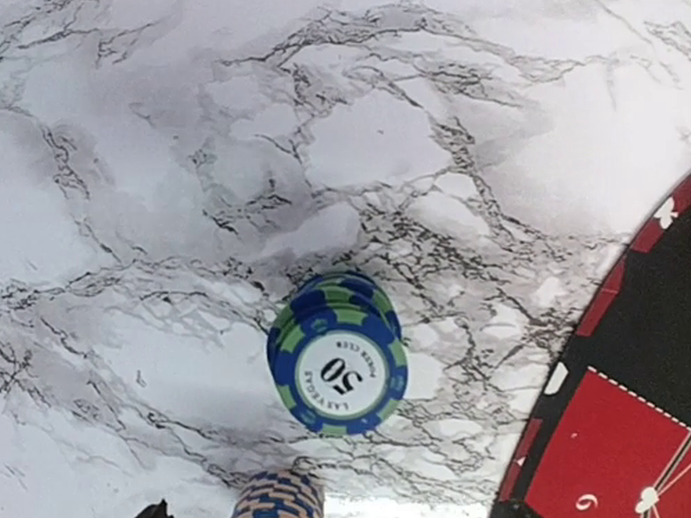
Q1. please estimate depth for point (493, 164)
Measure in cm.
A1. Maybe 18.7 cm.

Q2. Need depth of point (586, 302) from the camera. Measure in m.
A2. Approximately 0.192 m.

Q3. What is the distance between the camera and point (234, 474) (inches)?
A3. That's 7.6 in.

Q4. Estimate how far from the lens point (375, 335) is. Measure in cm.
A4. Roughly 13.5 cm from the viewpoint.

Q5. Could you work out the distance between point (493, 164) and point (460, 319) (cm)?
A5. It's about 6.6 cm.

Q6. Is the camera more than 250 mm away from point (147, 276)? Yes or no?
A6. no

